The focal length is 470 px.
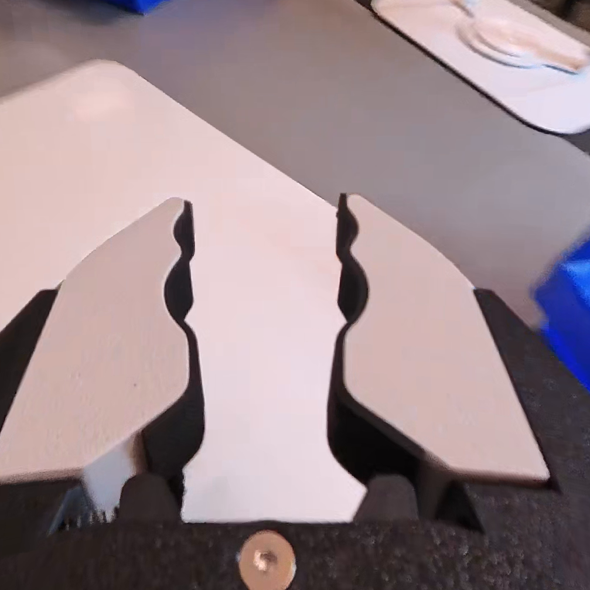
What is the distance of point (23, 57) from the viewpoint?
0.316m

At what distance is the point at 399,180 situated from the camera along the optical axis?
31.3cm

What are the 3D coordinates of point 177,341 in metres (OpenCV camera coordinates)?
(-0.020, 0.007, 0.082)

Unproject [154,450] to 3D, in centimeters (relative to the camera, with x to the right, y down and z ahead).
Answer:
(-2.1, 2.2, 7.1)

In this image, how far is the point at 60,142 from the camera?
278 mm

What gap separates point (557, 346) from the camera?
248 mm

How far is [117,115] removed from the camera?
11.78 inches

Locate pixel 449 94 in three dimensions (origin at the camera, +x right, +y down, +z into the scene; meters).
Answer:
(0.127, -0.169, 0.380)

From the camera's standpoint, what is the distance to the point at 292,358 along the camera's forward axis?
0.232 metres

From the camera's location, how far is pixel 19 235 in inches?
9.45

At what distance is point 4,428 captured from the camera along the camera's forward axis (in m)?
0.068

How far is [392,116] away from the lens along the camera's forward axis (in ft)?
1.151

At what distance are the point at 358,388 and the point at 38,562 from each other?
0.150ft
